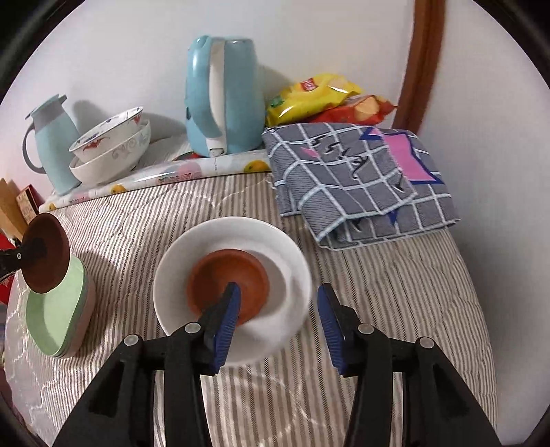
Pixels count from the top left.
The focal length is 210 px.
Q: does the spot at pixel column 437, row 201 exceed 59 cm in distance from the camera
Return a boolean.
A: False
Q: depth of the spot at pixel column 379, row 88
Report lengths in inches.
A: Close to 14.9 in.
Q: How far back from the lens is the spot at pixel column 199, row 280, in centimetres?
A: I'd estimate 17.3 cm.
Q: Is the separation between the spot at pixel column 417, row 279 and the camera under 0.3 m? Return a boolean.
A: True
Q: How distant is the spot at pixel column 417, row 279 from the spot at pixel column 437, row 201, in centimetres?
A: About 12.1 cm apart.
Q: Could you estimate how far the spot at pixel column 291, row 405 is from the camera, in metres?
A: Estimated at 0.141 m.
